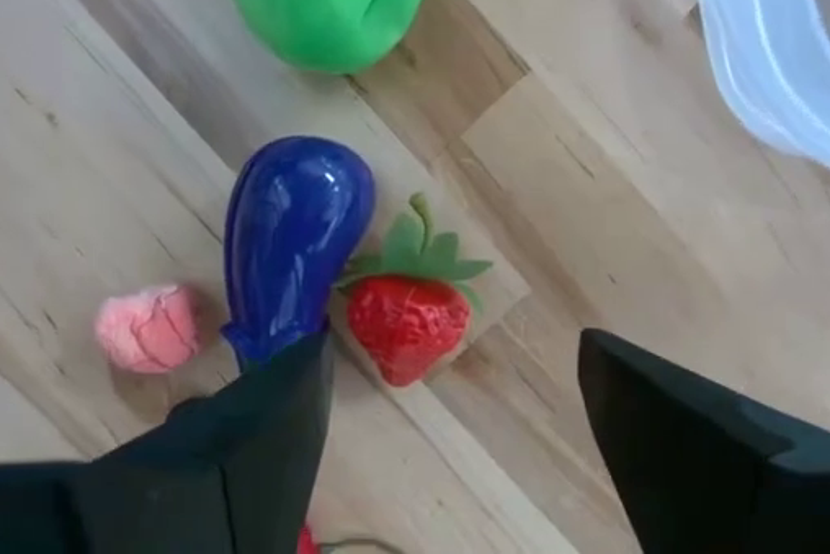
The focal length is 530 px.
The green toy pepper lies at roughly 0.124 m from the camera.
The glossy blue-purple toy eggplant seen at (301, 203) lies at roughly 0.136 m from the camera.
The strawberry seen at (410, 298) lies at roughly 0.143 m from the camera.
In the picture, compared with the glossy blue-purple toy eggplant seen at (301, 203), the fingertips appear lower.
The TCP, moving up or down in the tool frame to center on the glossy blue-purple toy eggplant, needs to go 0.022 m up.
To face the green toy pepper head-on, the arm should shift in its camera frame up.
